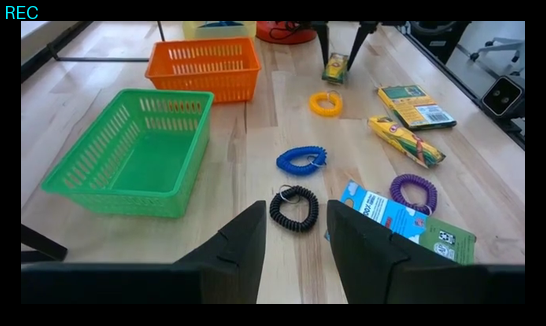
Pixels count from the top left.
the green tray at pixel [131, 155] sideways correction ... Left: 7.2 inches.
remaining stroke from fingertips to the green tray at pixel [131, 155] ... 7.5 inches.
